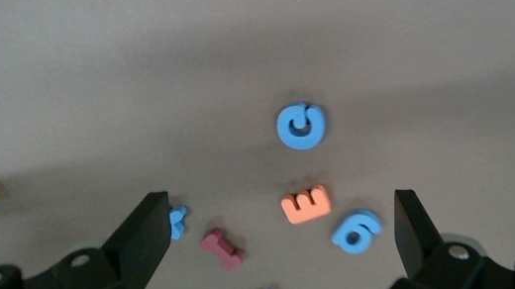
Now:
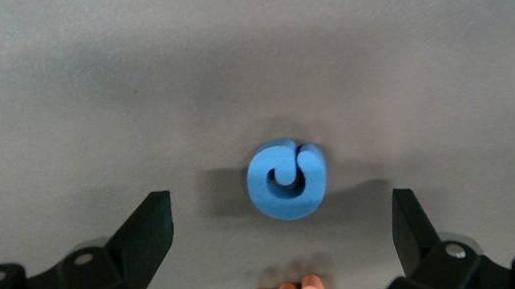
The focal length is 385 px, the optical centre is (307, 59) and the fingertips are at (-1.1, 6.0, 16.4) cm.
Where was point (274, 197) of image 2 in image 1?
[293, 135]
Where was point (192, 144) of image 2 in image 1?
[234, 104]
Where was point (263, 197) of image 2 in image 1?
[286, 136]
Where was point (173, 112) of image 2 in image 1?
[217, 83]
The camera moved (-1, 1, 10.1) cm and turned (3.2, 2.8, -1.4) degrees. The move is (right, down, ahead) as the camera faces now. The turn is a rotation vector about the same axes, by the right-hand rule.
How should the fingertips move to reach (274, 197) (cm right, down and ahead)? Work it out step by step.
In image 1: (293, 135)
Lens distortion: small
Without the rotation = (293, 135) rotated by (-3.2, -2.8, 1.4) degrees = (272, 157)
Disparity in y = 157 - 197 = -40 px
Pixels from centre = 157 - 59 = 98 px
Depth = (focal length * move down - pixels from centre * move ahead) / disparity = (385 * 1 - 98 * 10.1) / (-40) = (385 - 989.8) / (-40) = -604.8 / (-40) = 15.1 cm
Right of the camera = (x - centre x) * depth / focal length = (274 - 307) * 15.1 / 385 = -1.3 cm
Down from the camera = (y - centre y) * depth / focal length = (197 - 59) * 15.1 / 385 = 5.4 cm
Offset = (right, down, depth) - fingertips = (-1.3, 5.4, 15.1) - (-1.1, 6.0, 16.4) = (-0.2, -0.6, -1.3) cm
Between the fingers? yes
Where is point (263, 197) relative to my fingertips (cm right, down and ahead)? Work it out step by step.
In image 1: (286, 136)
Lens distortion: small
Without the rotation = (286, 136) rotated by (-3.2, -2.8, 1.4) degrees = (264, 158)
Disparity in y = 158 - 197 = -39 px
Pixels from centre = 158 - 59 = 99 px
Depth = (focal length * move down - pixels from centre * move ahead) / disparity = (385 * 1 - 99 * 10.1) / (-39) = (385 - 999.9) / (-39) = -614.9 / (-39) = 15.8 cm
Right of the camera = (x - centre x) * depth / focal length = (263 - 307) * 15.8 / 385 = -1.8 cm
Down from the camera = (y - centre y) * depth / focal length = (197 - 59) * 15.8 / 385 = 5.7 cm
Offset = (right, down, depth) - fingertips = (-1.8, 5.7, 15.8) - (-1.1, 6.0, 16.4) = (-0.7, -0.3, -0.6) cm
Between the fingers? yes
